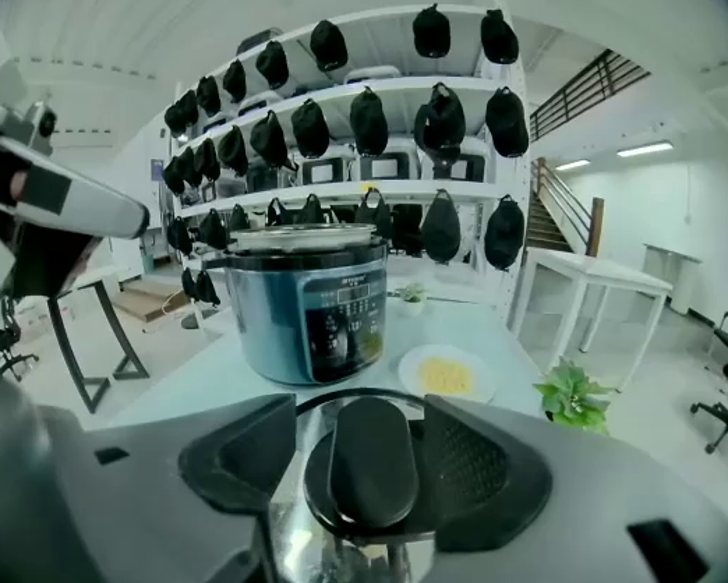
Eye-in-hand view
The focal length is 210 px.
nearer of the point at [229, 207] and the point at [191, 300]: the point at [229, 207]
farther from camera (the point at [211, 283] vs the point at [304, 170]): the point at [211, 283]
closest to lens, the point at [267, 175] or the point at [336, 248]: the point at [336, 248]
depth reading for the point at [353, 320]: 24.5 centimeters
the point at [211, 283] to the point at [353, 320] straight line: 139.6 centimeters
